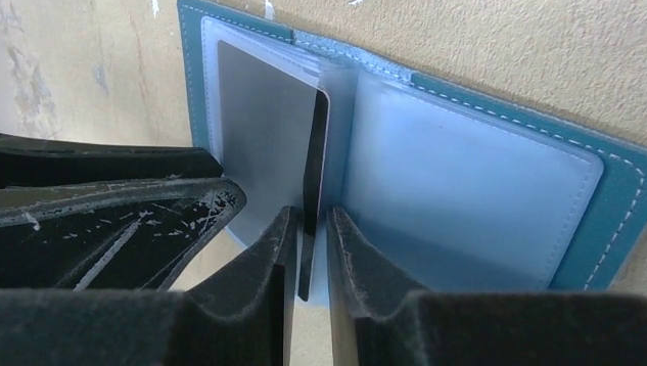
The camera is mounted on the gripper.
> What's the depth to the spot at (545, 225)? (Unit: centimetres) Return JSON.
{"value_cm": 10.6}
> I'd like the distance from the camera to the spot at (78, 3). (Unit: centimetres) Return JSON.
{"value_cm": 23.3}
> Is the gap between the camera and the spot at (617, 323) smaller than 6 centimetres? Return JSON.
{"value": true}
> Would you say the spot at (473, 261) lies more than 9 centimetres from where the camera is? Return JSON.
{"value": true}
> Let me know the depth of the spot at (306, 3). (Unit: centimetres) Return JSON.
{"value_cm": 13.3}
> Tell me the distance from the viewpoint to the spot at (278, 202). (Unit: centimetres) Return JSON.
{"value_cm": 17.2}
